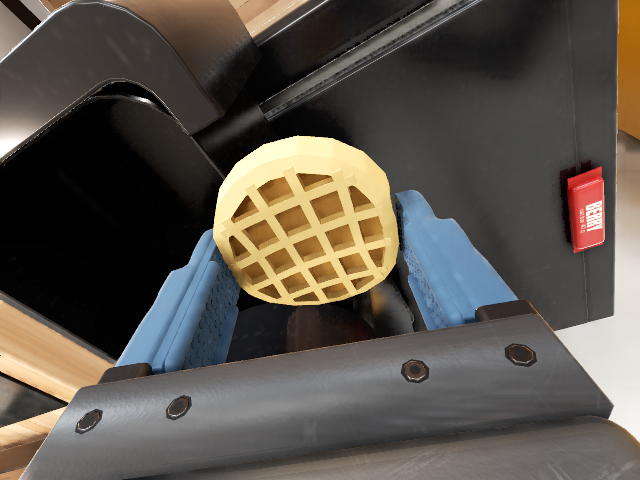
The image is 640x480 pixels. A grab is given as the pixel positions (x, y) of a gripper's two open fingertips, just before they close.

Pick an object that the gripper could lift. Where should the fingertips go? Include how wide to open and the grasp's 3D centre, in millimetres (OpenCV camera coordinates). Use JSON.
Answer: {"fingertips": [[557, 220], [607, 203]], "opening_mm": 52, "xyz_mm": [307, -33, 395]}

